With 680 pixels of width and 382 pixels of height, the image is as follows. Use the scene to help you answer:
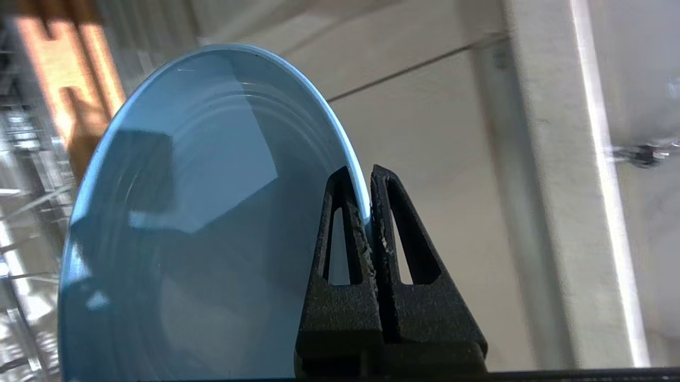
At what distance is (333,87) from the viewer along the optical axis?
1.101 ft

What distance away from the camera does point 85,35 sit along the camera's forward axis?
270 millimetres

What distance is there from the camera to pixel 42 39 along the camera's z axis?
25.2 centimetres

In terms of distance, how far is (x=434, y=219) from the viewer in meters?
0.322

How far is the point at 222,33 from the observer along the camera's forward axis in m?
0.374

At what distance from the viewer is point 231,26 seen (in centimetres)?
36.7
